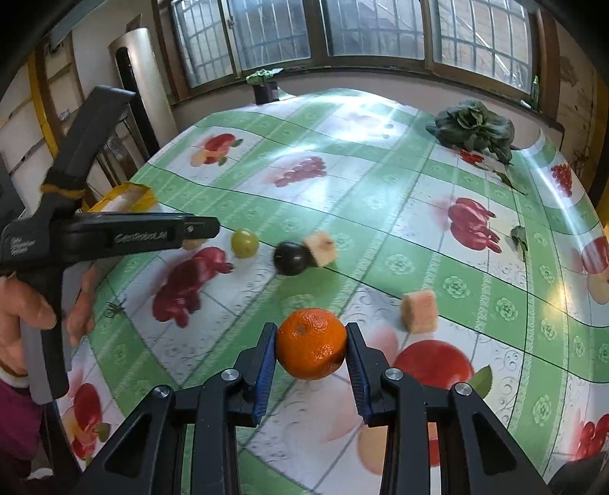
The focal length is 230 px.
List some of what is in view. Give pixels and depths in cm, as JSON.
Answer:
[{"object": "orange", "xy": [311, 342], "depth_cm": 9.8}]

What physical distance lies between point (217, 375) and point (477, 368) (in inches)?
5.97

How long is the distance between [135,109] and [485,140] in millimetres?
2120

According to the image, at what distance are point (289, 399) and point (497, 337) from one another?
0.493ft

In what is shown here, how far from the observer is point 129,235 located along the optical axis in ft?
0.313

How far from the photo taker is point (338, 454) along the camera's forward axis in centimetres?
9.9

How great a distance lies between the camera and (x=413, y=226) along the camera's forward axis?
0.200 m

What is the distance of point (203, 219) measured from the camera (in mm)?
177

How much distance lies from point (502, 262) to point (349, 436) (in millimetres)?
193

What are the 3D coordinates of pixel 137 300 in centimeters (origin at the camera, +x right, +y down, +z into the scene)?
(-16.6, 2.9, 18.7)

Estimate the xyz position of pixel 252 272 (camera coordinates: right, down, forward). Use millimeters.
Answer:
(-44, 2, 190)

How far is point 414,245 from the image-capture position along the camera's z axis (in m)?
0.186

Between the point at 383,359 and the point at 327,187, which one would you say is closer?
the point at 383,359

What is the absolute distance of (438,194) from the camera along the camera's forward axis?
23.0 cm

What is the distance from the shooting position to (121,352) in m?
0.151

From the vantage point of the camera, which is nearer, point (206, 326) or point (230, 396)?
point (230, 396)

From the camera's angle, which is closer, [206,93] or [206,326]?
[206,326]

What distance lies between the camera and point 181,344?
0.505 ft
